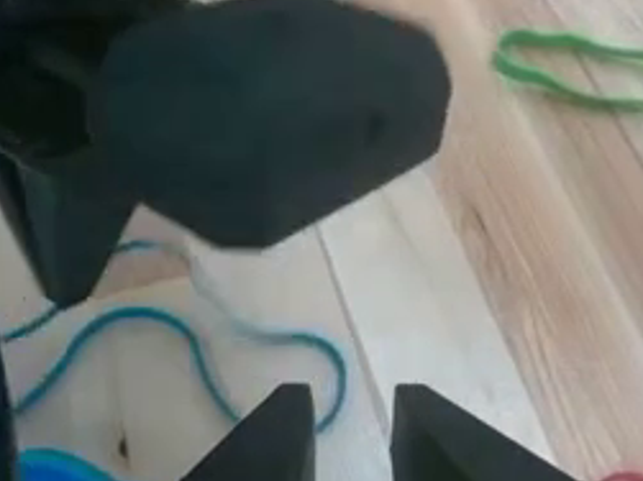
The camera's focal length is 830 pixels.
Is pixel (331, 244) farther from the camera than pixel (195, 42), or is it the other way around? pixel (331, 244)
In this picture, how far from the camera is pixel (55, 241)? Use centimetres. 20.8
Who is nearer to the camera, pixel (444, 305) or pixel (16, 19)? pixel (16, 19)
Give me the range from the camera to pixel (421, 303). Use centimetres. 26.8
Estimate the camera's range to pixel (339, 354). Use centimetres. 25.6
